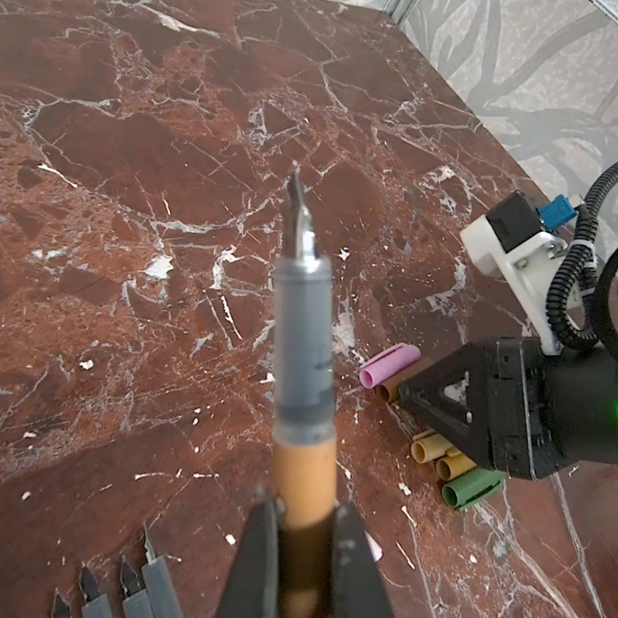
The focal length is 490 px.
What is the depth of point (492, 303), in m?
0.472
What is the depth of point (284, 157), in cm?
46.0
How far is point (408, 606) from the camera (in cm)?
27.1
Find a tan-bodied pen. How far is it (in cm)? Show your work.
Location: (303, 453)
Edge pixels: (273, 430), (334, 430)
Size in pixels = 334 - 273 = 61 px
True size ≈ 1.1 cm
Depth = focal length · true size / size in pixels = 490 · 1.1 / 61 = 8.8 cm
